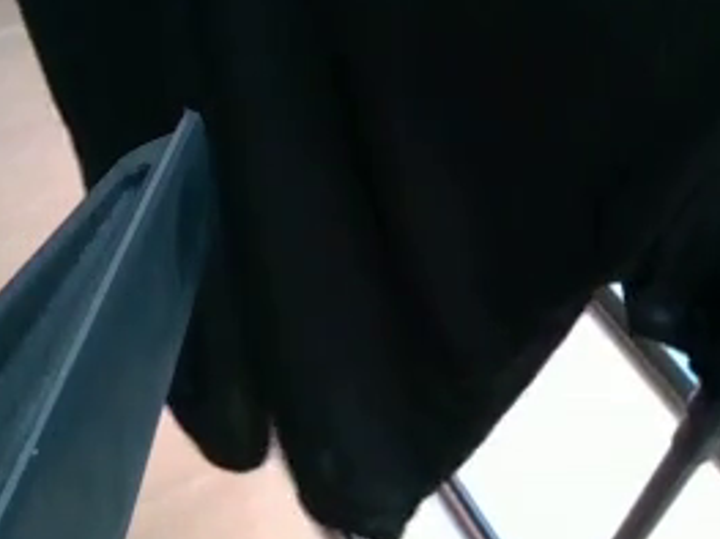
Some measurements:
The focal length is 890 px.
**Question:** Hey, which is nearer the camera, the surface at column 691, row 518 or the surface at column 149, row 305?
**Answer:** the surface at column 149, row 305

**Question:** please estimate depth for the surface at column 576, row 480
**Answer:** 1.25 m

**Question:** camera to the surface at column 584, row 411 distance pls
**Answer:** 1.31 m

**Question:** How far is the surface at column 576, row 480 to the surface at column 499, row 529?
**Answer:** 0.13 m

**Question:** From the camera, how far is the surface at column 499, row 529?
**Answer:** 1.22 m

